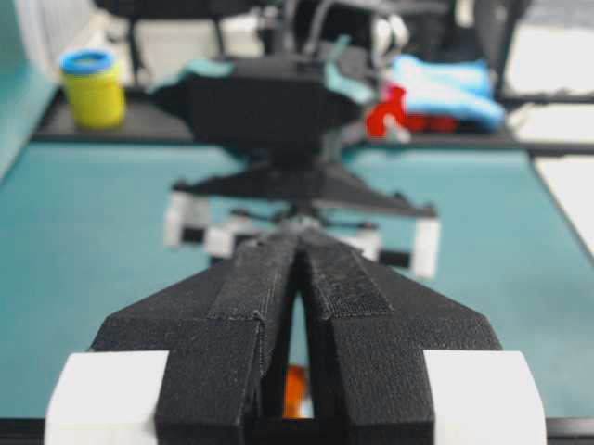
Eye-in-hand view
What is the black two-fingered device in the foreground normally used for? It is normally used for gripping and picking up objects.
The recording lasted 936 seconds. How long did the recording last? The recording lasted 936 seconds.
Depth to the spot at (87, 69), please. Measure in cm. 73.6 cm.
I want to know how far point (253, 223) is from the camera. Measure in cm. 28.7 cm.
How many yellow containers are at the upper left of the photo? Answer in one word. One
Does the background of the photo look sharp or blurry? The background looks blurry.
